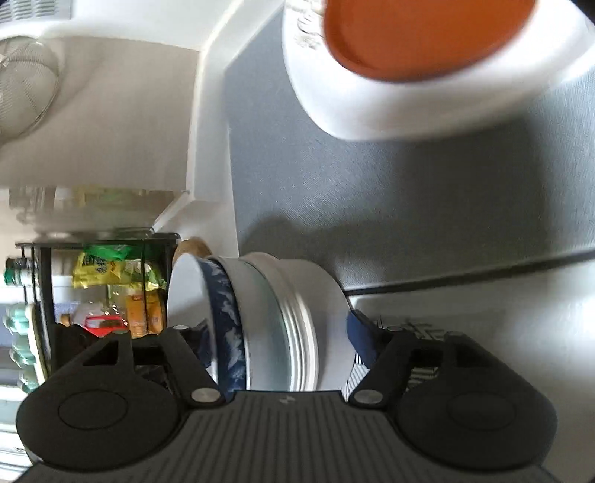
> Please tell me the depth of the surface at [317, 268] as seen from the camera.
Around 18.2 centimetres.
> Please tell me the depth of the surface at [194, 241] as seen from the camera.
Around 44.1 centimetres.
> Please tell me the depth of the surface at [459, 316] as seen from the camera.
Around 10.5 centimetres.
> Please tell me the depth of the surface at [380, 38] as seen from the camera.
Around 12.2 centimetres.
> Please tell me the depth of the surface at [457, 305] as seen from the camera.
Around 10.7 centimetres.
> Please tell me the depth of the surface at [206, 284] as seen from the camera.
Around 13.0 centimetres.
